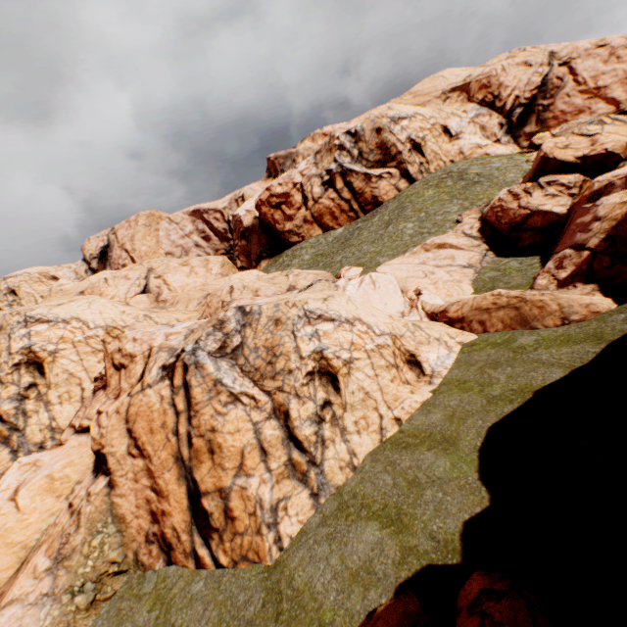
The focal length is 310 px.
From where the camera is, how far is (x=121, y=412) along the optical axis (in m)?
13.9

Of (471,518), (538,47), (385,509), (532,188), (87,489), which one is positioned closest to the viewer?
(471,518)

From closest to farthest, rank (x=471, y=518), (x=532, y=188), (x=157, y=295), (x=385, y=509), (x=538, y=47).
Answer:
(x=471, y=518) → (x=385, y=509) → (x=532, y=188) → (x=157, y=295) → (x=538, y=47)

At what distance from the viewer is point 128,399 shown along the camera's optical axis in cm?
1401

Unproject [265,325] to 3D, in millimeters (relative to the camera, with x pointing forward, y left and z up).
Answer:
(13570, 2057, -530)

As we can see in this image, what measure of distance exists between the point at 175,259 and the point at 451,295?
44286mm

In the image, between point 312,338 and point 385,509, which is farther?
point 312,338

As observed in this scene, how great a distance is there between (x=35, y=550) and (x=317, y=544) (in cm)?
1208

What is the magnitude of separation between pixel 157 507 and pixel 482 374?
46.4ft

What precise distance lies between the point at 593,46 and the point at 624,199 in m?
61.2

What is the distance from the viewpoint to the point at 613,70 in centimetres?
5062

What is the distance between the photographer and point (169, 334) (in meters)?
15.9

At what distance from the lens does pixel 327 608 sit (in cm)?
790

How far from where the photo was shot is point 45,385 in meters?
24.9

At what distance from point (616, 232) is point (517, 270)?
19.1 feet

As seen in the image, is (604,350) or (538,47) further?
(538,47)

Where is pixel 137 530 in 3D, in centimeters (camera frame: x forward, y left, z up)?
(1262, 708, -874)

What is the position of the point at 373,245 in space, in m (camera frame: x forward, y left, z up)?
(34.78, -6.68, 7.55)

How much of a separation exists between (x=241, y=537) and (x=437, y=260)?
71.9ft

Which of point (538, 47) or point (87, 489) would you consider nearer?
point (87, 489)

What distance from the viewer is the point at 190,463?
11.9 metres

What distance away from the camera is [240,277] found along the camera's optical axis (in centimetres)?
3812

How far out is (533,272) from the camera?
62.1 ft
